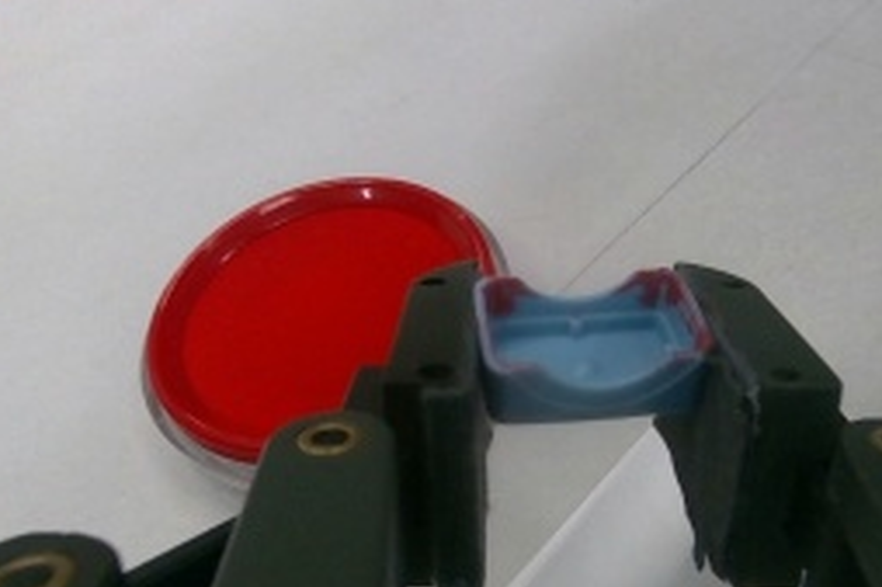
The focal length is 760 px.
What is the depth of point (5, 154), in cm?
23.3
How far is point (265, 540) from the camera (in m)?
0.062
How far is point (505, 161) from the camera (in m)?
0.200
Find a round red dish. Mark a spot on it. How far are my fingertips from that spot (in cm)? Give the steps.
Where the fingertips would meet: pixel (557, 367), depth ≈ 10.8 cm
Round red dish: pixel (283, 303), depth ≈ 16.3 cm
Ahead = object depth − fingertip depth = 16.3 − 10.8 = 5.5 cm
Right of the fingertips ≈ -5.7 cm
Down from the fingertips ≈ -1.6 cm
Straight-line distance = √(ahead² + right² + down²) = √(5.5² + (-5.7)² + (-1.6)²) = 8.1 cm
